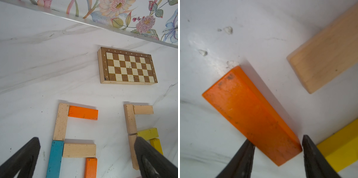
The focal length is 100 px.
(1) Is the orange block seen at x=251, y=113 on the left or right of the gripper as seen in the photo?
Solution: left
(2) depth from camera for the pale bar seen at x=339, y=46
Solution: 0.064m
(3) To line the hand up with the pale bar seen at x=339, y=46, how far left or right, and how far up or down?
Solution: right: 0.039m, then up: 0.080m
